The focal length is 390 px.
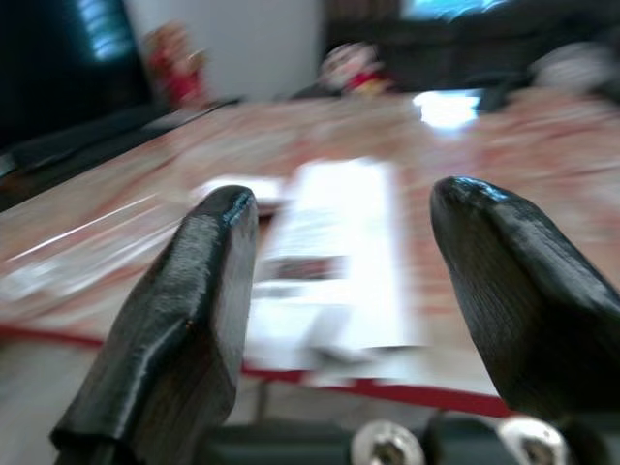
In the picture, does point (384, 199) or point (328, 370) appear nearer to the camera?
point (328, 370)

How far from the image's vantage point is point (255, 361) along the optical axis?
0.206 m

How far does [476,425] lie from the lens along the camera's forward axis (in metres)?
0.053

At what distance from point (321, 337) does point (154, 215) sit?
0.299 metres

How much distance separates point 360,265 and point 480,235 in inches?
8.51

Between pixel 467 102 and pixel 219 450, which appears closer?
pixel 219 450

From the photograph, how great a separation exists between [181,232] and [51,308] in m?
0.306

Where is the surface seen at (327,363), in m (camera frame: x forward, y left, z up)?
(0.208, -0.011, -0.072)

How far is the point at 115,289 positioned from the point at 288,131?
1.763ft

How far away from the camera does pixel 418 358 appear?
8.90 inches

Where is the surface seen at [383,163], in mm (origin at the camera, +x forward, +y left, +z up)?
(515, -100, 86)

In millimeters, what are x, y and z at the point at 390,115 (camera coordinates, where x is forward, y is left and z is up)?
(789, -169, 229)

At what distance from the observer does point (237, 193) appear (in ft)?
0.291

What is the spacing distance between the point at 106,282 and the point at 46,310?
0.153ft

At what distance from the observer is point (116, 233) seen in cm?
41.6

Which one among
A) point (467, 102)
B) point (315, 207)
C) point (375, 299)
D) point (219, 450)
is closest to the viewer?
point (219, 450)

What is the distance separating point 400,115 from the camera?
2.555 feet

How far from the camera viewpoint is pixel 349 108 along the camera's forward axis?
884 millimetres

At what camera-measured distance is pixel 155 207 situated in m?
0.465

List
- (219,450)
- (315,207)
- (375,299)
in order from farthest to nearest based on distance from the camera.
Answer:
1. (315,207)
2. (375,299)
3. (219,450)

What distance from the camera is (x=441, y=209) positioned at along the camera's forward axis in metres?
0.094

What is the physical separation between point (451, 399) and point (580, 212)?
25.7 centimetres

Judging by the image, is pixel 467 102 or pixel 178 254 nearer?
pixel 178 254
